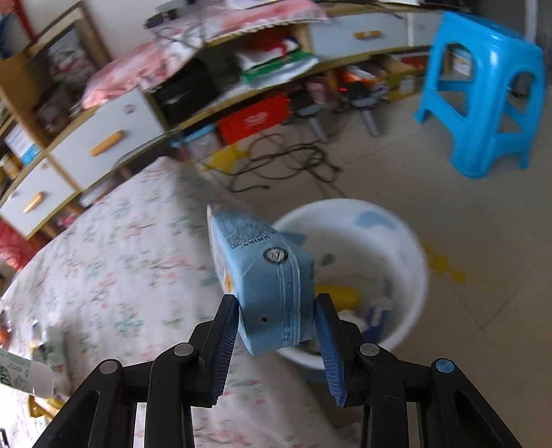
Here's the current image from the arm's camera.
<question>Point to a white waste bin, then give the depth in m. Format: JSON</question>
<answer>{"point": [407, 247], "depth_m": 0.226}</answer>
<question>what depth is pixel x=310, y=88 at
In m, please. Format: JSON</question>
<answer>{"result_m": 0.738}</answer>
